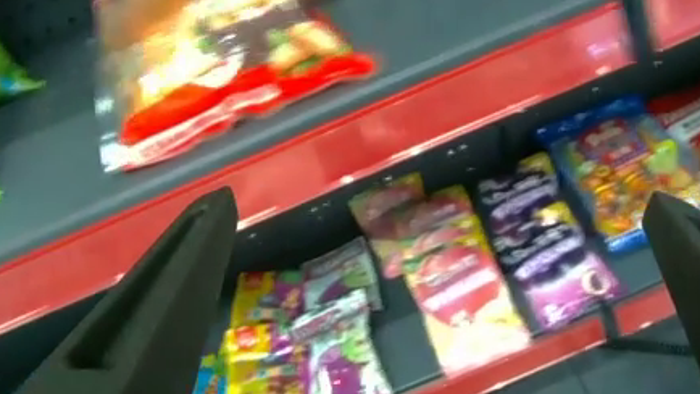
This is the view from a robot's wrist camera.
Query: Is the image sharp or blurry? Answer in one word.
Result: Blurry
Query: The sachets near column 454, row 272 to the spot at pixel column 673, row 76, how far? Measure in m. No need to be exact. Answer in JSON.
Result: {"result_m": 0.46}
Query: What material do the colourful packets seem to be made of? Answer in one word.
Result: Plastic
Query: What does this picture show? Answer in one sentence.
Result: Colourful snack or candy packets lie on dark store shelves with red front edges, with dark gripper fingers at the sides of the view.
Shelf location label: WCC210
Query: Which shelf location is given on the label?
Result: The shelf location is WCC210.
